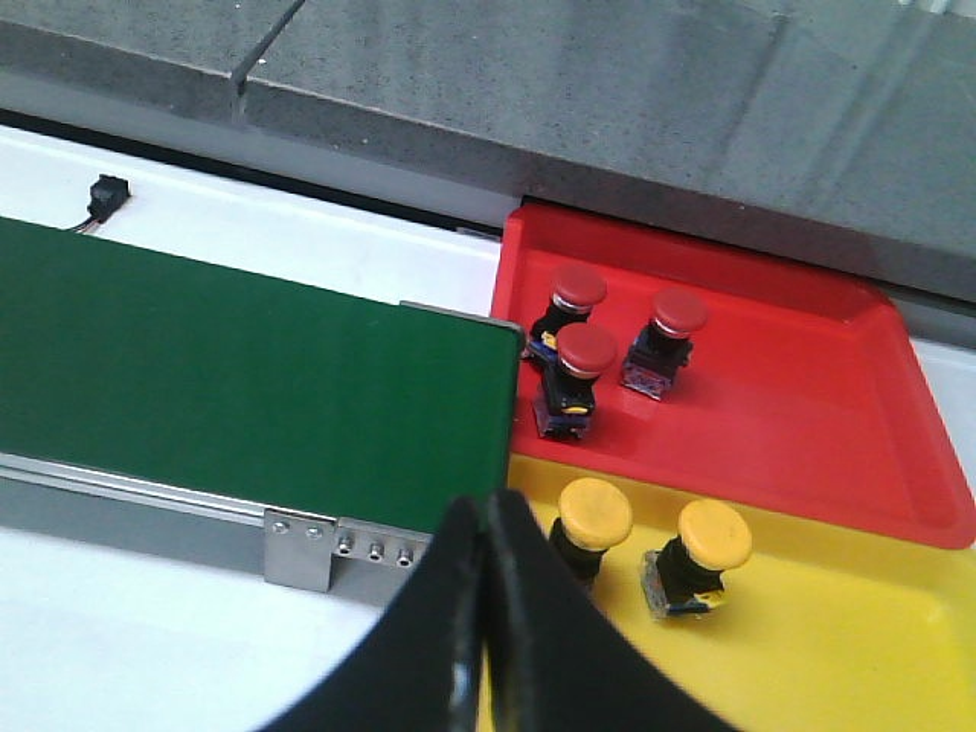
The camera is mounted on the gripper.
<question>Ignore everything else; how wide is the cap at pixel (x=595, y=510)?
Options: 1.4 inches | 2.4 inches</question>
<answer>1.4 inches</answer>
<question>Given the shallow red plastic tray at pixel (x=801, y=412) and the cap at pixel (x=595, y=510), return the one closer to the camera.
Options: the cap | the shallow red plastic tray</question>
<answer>the cap</answer>
